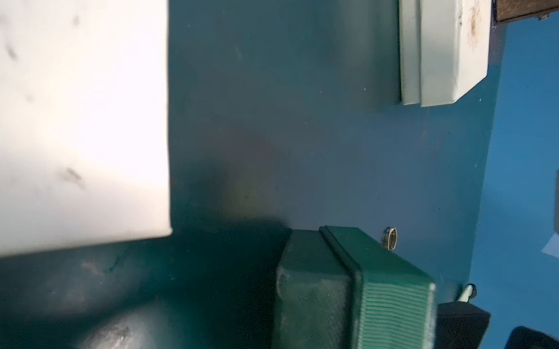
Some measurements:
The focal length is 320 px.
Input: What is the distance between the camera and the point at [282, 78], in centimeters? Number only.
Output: 15.1
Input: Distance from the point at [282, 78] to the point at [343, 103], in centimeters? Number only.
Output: 5.8
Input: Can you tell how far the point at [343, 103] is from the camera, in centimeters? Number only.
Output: 19.8
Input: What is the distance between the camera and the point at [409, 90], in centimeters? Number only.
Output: 25.8
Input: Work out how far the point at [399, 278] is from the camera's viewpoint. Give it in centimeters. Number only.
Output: 10.3
